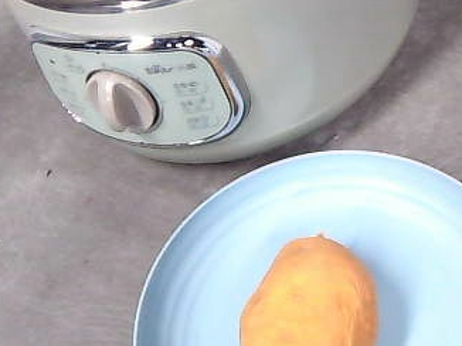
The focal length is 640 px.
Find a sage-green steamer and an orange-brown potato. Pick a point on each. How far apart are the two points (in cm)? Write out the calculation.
Sage-green steamer: pixel (203, 38), depth ~ 31.0 cm
Orange-brown potato: pixel (312, 325), depth ~ 28.6 cm
Gap across the image ~ 14.6 cm
Depth gap = 31.0 - 28.6 = 2.4 cm
Total distance = sqrt(gap across the image**2 + depth gap**2) = sqrt(14.6**2 + 2.4**2) = 14.8 cm
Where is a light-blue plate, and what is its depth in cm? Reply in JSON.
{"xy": [457, 314], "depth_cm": 32.3}
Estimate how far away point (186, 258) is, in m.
0.368
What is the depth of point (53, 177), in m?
0.451
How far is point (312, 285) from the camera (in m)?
0.296
